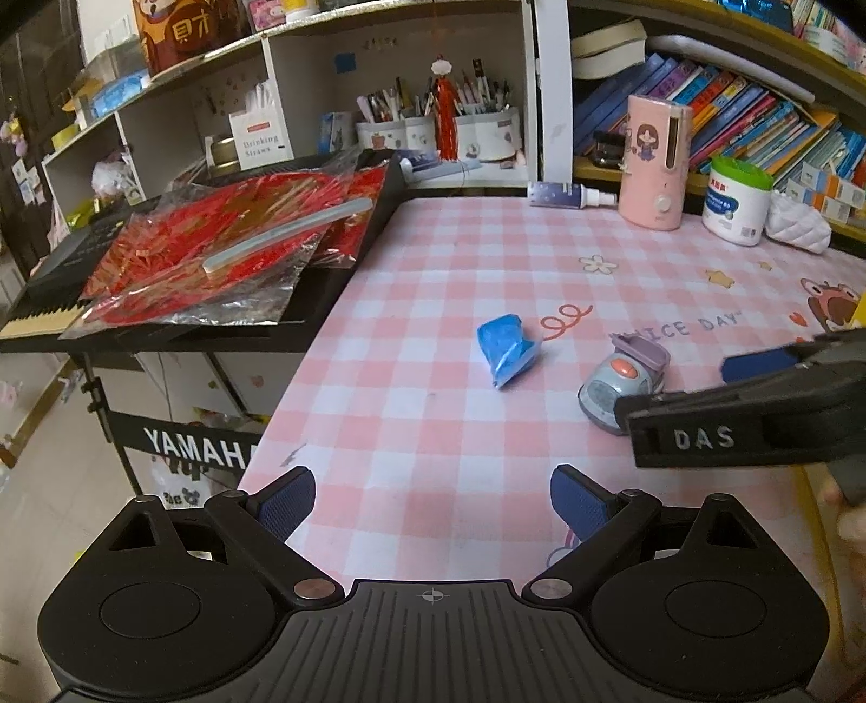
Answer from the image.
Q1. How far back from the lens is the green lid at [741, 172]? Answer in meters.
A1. Its depth is about 0.336 meters.

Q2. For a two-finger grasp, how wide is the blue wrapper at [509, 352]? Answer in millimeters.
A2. Probably around 34 millimeters.

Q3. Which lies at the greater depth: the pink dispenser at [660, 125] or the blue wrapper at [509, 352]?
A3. The pink dispenser lies farther out.

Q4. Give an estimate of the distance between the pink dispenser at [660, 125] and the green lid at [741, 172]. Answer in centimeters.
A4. I get 12.3 centimeters.

